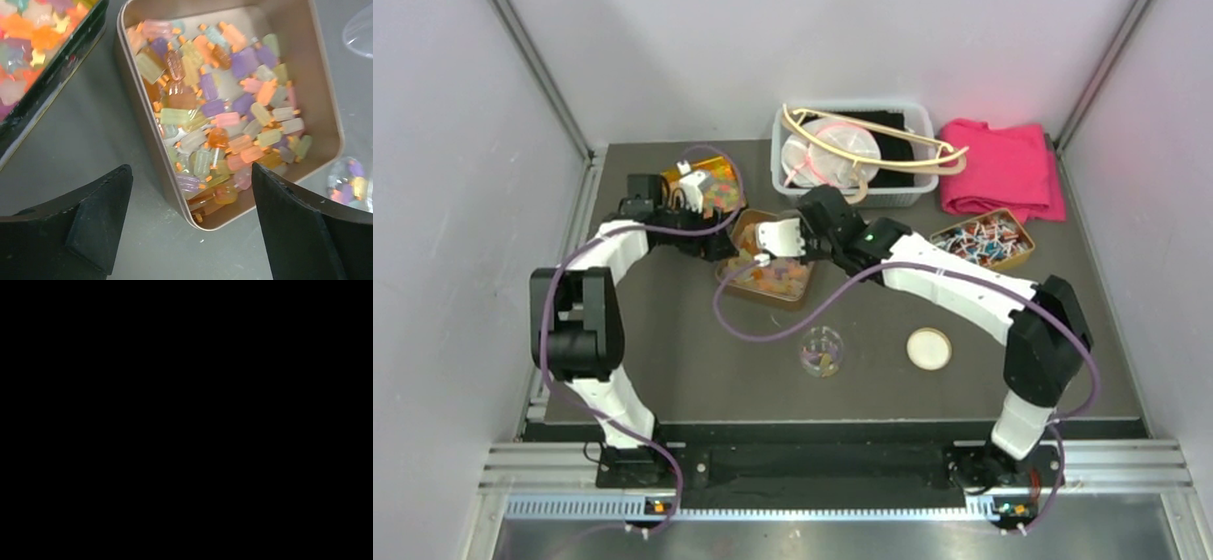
Is the candies near (227, 116) on the left or right of the gripper as seen in the photo?
I'd say right.
